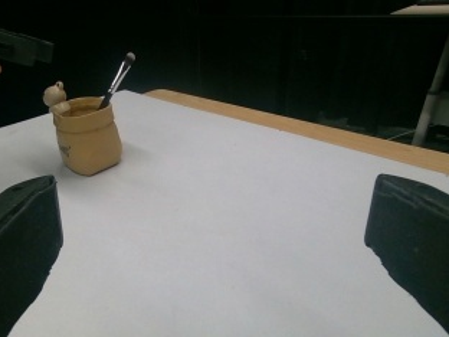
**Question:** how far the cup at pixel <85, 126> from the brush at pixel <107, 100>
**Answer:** about 5.3 cm

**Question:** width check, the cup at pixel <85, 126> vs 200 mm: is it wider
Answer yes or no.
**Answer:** no

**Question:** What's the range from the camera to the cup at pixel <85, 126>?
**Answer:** about 35.3 cm

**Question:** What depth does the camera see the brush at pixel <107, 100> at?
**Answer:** about 38.7 cm

